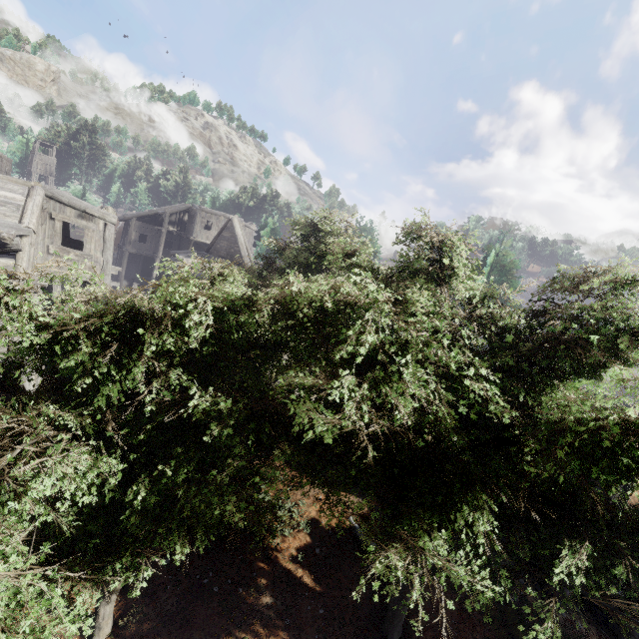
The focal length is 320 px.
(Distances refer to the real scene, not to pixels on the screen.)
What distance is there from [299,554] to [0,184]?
1468 cm

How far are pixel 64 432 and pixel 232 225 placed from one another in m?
19.5

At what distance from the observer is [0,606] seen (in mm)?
2393

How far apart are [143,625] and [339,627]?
409 centimetres

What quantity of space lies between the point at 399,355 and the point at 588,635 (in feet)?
34.5

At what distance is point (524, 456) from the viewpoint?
5.96 meters

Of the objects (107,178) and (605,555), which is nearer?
(605,555)

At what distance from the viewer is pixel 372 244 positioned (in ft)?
121

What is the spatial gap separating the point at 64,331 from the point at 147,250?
33.6 m

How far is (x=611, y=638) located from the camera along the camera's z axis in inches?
333

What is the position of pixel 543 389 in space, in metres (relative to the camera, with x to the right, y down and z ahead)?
(3.45, 1.08, 4.92)

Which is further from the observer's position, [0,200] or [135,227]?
[135,227]

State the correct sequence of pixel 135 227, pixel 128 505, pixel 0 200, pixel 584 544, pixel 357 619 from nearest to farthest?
pixel 128 505, pixel 584 544, pixel 357 619, pixel 0 200, pixel 135 227

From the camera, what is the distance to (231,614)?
685 cm

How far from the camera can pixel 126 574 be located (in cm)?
452

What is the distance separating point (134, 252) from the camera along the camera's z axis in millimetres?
32438

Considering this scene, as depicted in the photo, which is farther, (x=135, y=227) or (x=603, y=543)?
(x=135, y=227)

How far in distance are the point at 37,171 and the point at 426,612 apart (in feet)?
287

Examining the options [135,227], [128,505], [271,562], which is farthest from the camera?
[135,227]

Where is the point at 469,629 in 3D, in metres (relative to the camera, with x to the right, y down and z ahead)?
(3.42, 7.07, 7.28)

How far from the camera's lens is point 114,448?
14.3 feet

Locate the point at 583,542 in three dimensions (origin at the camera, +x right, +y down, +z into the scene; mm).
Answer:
(3710, 3135, 4488)

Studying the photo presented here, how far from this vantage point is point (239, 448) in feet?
14.4
